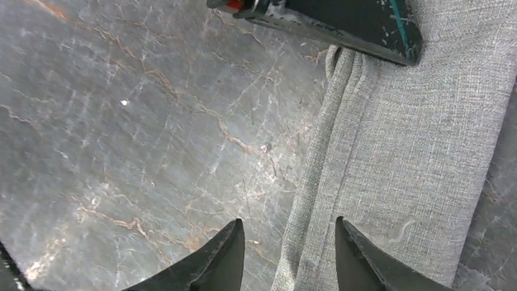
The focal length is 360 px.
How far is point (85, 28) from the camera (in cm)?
24.6
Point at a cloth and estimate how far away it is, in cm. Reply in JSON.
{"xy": [400, 152], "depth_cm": 17.6}
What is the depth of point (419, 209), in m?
0.171
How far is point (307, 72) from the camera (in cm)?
19.9
